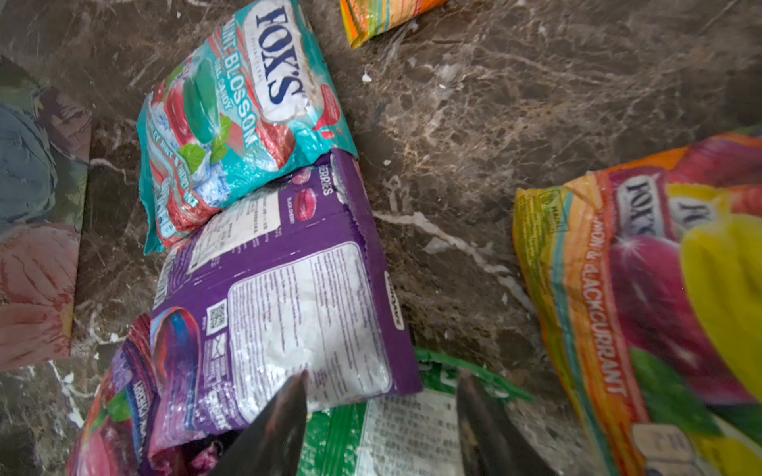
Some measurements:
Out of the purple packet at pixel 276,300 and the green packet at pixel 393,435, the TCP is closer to the green packet.
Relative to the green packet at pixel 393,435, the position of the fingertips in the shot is higher.
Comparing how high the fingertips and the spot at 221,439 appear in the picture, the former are higher.
